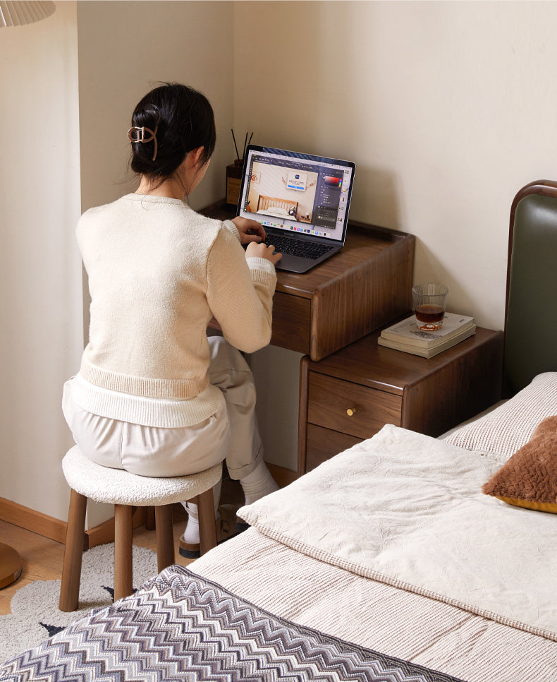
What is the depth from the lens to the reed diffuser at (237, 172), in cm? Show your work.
Edge pixels: (246, 131), (233, 206)
Real size across the view ≈ 20.2 cm
Size in the image = √((246 − 233)² + (206 − 131)²) = 76 px
Focal length ≈ 1750 px
Depth = focal length × real size / size in the image = 1750 × 20.2 / 76 = 465.1 cm
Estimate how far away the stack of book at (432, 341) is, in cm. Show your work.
Edge pixels: (377, 340), (475, 333)
Real size across the view ≈ 24.5 cm
Size in the image = √((475 − 377)² + (340 − 333)²) = 98 px
Depth = focal length × real size / size in the image = 1750 × 24.5 / 98 = 437.5 cm
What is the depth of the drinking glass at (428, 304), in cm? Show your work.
Edge pixels: (430, 283), (430, 331)
Real size across the view ≈ 12.0 cm
Size in the image = 331 − 283 = 48 px
Depth = focal length × real size / size in the image = 1750 × 12.0 / 48 = 437.5 cm
